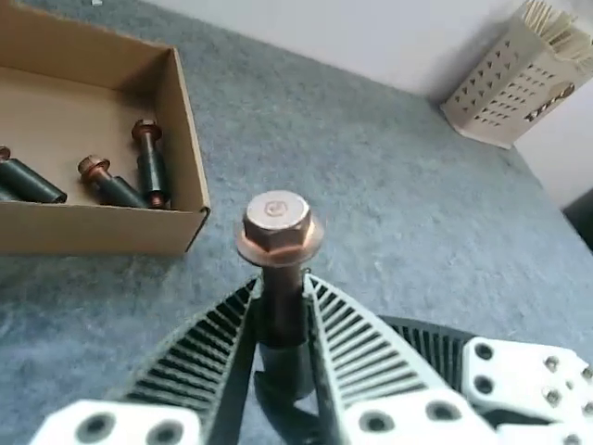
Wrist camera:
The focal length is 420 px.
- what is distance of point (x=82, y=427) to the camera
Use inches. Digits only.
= 2.8
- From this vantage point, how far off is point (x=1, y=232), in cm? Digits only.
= 20.0
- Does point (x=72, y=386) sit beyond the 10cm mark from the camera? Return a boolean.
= true
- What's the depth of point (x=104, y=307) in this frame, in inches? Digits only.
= 8.9
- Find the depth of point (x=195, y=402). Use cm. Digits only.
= 8.2
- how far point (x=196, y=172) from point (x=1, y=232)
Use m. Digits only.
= 0.101
